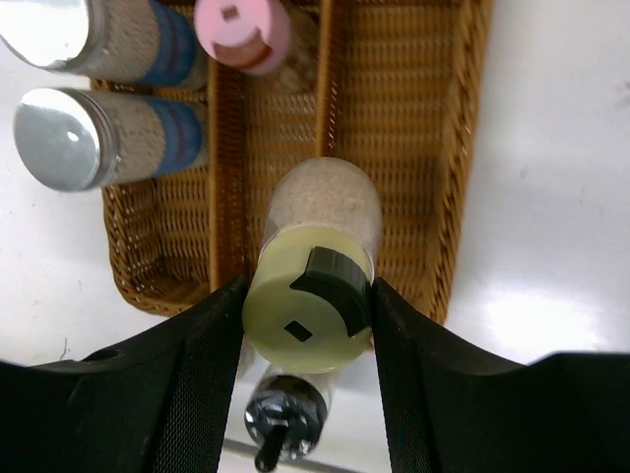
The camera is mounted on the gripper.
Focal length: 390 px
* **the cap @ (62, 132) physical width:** 2 in
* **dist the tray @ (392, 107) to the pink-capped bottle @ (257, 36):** 5 in
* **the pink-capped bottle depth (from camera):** 8 in
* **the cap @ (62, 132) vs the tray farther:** the tray
